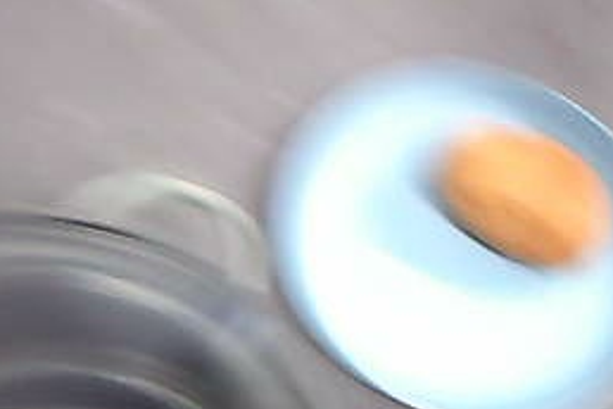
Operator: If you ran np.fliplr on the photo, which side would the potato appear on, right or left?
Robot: left
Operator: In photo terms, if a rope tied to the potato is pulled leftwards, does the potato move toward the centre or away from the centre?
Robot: toward the centre
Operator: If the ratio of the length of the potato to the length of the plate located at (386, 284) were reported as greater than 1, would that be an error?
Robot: yes
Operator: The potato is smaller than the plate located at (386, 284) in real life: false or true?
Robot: true
